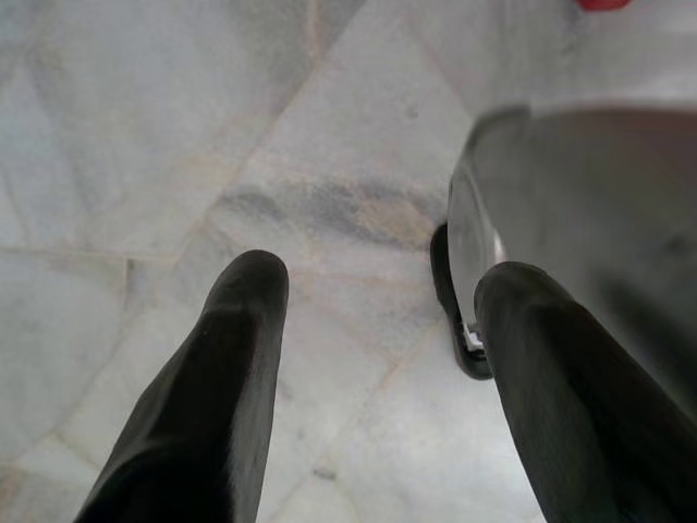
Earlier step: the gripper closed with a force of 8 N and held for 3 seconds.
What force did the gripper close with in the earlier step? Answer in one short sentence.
The gripper closed with a force of 8 N.

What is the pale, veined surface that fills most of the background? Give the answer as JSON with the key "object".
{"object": "marble floor"}

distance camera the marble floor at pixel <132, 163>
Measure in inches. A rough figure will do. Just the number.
24

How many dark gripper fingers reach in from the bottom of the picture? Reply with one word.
Two

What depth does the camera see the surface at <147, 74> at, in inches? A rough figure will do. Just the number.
23

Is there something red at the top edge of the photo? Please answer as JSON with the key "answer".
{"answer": "yes"}

